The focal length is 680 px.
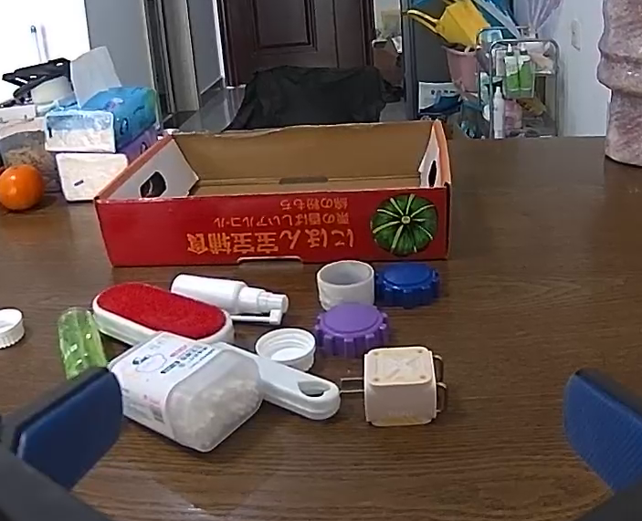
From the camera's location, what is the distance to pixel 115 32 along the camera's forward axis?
322.0cm

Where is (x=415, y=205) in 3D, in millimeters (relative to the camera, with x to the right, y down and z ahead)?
(81, -47, 580)

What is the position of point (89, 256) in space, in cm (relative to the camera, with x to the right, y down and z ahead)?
(-24.1, -0.2, 67.8)

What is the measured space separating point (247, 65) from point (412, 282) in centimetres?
482.1

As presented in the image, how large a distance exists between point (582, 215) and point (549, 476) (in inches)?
15.07

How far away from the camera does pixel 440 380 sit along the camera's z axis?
17.19 inches

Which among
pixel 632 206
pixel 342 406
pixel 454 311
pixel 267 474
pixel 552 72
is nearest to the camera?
pixel 267 474

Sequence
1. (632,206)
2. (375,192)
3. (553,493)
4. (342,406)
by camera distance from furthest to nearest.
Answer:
(632,206), (375,192), (342,406), (553,493)

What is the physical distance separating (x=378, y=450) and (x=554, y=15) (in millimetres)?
2238

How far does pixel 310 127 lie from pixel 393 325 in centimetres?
35.1

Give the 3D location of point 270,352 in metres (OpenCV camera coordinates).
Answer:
(-0.035, 0.064, 0.470)

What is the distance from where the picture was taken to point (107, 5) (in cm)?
310.1

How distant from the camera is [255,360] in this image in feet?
1.384

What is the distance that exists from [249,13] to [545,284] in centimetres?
478.9

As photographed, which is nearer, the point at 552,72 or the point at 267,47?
the point at 552,72

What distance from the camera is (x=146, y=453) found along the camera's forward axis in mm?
401

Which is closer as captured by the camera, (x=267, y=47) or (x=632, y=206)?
(x=632, y=206)

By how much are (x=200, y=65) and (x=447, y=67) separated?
2.021 meters

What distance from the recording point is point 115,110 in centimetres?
78.8

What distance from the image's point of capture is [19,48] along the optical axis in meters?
2.925

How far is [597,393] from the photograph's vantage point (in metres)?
0.116

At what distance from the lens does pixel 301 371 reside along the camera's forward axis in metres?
0.464

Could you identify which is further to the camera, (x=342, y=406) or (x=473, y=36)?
(x=473, y=36)
